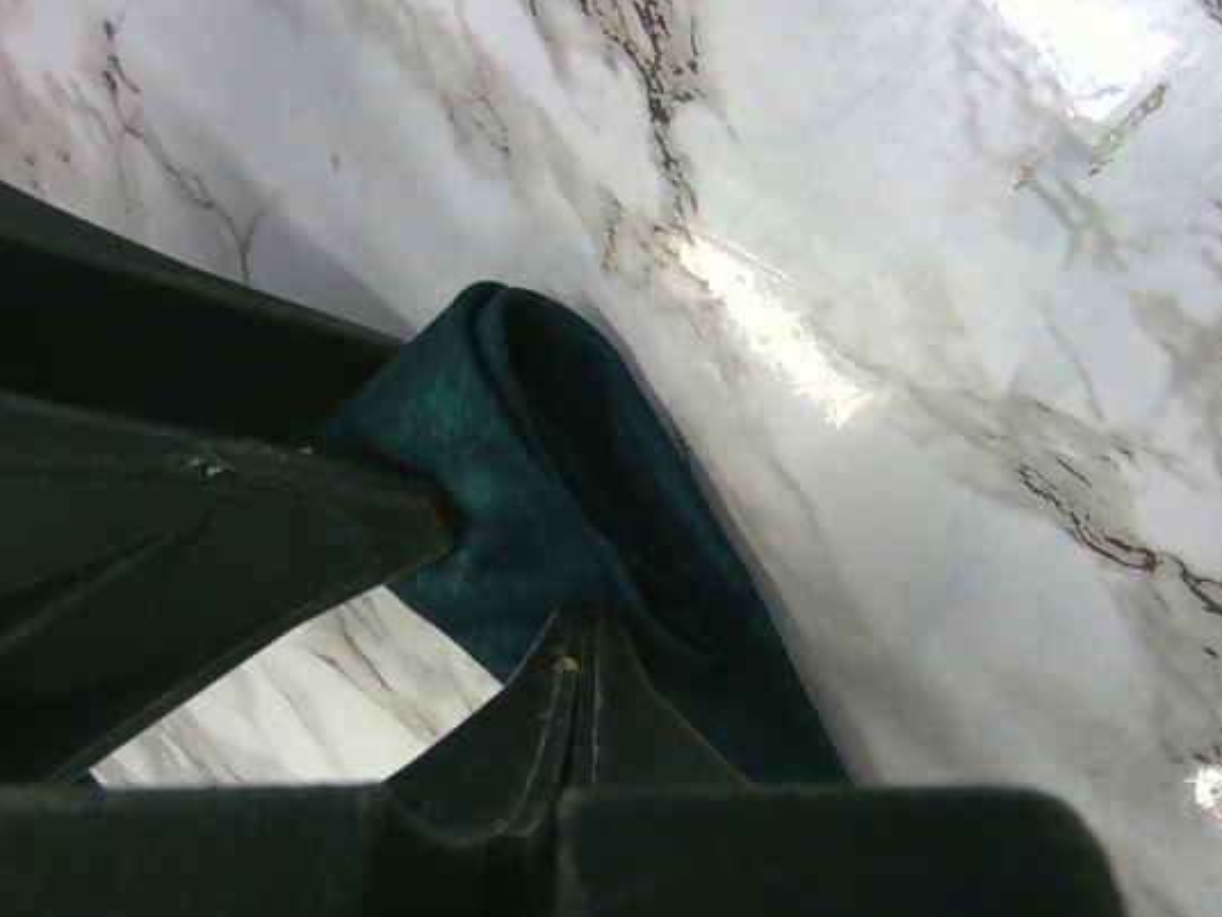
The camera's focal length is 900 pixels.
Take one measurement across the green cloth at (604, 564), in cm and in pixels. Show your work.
True span ≈ 4.7 cm
Opposite edges: (465, 647), (704, 505)
Apparent span = √((704 - 465)² + (647 - 505)²) = 278 px
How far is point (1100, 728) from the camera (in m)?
0.128
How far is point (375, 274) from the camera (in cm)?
16.8
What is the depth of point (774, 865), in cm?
3.2
